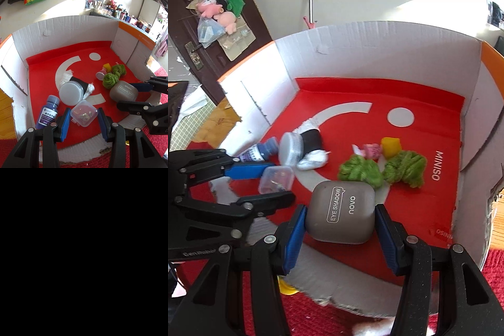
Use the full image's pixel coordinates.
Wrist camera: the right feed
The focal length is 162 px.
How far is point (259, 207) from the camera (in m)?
0.12
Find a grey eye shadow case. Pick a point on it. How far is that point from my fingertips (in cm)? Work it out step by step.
Where the fingertips would meet: pixel (341, 211), depth ~ 12.9 cm
Grey eye shadow case: pixel (341, 211), depth ~ 10.5 cm
Ahead = object depth - fingertip depth = 10.5 - 12.9 = -2.4 cm
Right of the fingertips ~ 0.0 cm
Down from the fingertips ~ -0.6 cm
Distance = sqrt(ahead**2 + right**2 + down**2) = sqrt((-2.4)**2 + 0.0**2 + (-0.6)**2) = 2.5 cm
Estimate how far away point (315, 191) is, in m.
0.12
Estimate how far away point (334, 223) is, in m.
0.10
